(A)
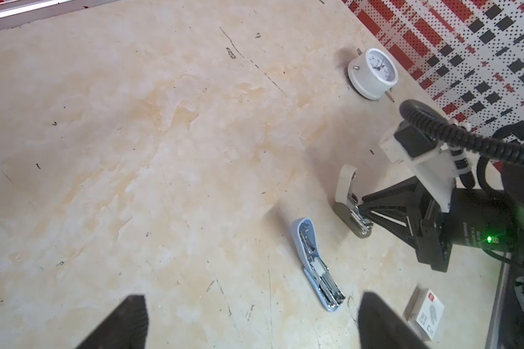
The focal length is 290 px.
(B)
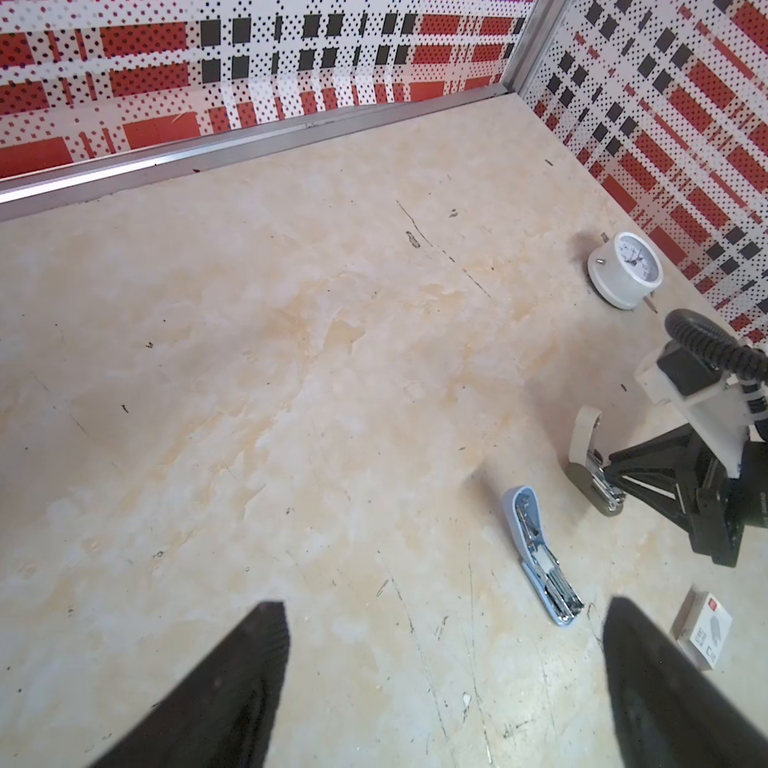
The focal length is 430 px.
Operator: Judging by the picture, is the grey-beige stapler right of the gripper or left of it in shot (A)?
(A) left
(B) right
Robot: B
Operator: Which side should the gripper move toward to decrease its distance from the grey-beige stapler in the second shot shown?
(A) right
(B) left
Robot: A
